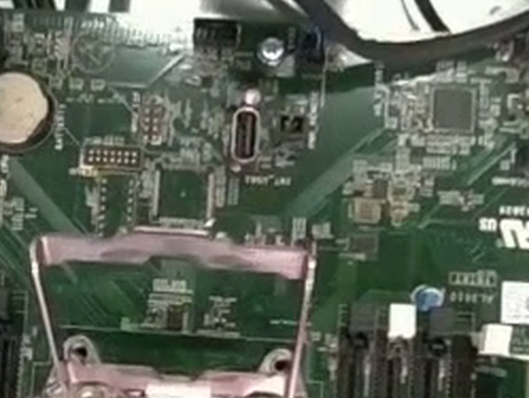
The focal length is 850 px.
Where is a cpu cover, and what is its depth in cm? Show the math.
Location: (173, 369)
Edge pixels: (42, 315), (296, 337)
Size in pixels = √((296 - 42)² + (337 - 315)²) = 255 px
Real size ≈ 7.0 cm
Depth = focal length · real size / size in pixels = 850 · 7.0 / 255 = 23.3 cm
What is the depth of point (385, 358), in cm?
22.7
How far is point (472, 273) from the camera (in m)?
0.233
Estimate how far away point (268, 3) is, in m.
0.252
